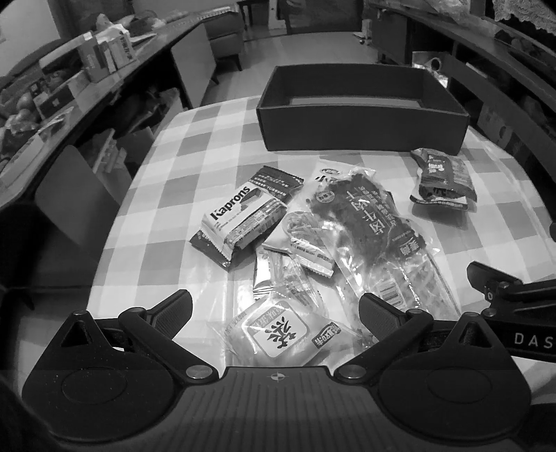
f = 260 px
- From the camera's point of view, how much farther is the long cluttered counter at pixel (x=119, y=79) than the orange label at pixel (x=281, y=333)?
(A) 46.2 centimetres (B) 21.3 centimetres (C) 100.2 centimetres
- B
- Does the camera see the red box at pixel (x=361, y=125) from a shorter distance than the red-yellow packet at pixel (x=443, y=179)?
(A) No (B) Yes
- A
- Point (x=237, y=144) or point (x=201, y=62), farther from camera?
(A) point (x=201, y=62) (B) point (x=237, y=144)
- A
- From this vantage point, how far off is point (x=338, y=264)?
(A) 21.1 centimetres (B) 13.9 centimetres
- A
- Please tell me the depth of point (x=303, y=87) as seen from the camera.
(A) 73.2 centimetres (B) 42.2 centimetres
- B
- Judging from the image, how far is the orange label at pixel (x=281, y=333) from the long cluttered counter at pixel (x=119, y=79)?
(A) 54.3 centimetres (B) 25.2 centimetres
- A
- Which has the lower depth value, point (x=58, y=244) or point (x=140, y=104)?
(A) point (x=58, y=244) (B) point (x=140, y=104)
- A
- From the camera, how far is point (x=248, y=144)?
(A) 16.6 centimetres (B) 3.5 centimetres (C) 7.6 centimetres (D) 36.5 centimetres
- D
